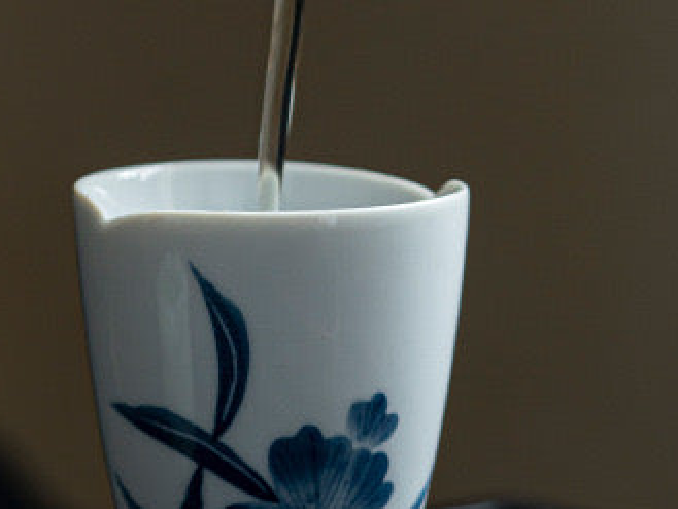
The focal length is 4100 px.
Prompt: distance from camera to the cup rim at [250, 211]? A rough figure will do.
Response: approximately 77 centimetres

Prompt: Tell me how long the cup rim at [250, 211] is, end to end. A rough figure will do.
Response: approximately 7 centimetres

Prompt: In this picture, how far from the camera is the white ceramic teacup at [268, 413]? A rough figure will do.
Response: approximately 73 centimetres

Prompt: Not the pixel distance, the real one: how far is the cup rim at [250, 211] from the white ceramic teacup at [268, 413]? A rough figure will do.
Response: approximately 5 centimetres

